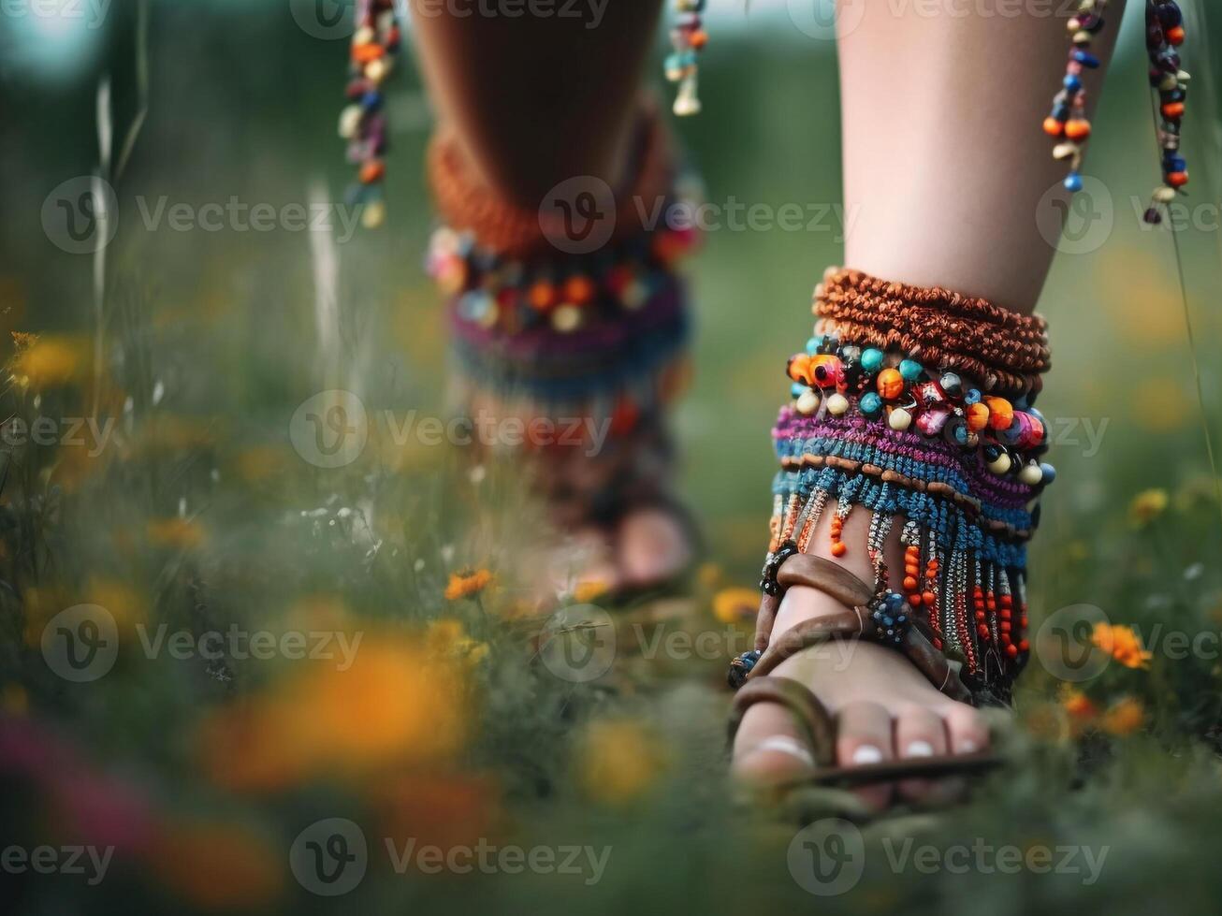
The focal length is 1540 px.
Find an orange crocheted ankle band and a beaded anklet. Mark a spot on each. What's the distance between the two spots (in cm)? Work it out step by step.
Orange crocheted ankle band: at (524, 224), depth: about 77.1 cm
Beaded anklet: at (917, 463), depth: about 48.8 cm
Offset across the image: about 20.5 cm
Depth offset = 77.1 - 48.8 = 28.3 cm
Total distance = sqrt(offset across the image^2 + depth offset^2) = sqrt(20.5^2 + 28.3^2) = 34.9 cm
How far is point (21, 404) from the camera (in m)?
0.504
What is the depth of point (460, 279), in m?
0.800
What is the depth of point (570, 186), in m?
0.763
